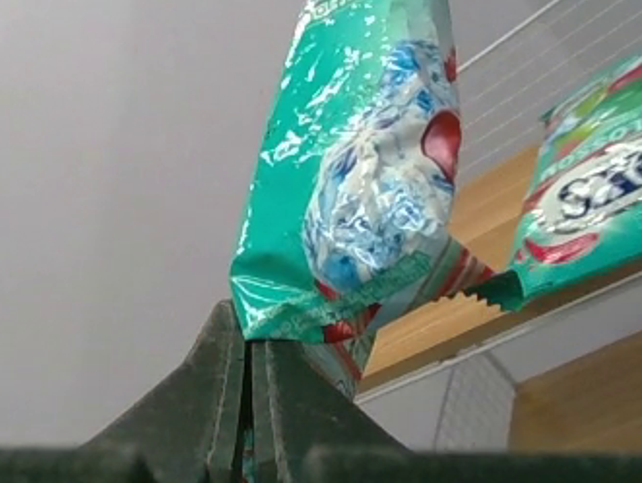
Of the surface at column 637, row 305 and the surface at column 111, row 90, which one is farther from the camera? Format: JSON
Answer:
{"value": "surface at column 637, row 305"}
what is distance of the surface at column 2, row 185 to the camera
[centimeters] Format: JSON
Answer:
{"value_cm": 77.1}
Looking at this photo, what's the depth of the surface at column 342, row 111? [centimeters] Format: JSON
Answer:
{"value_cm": 12.3}
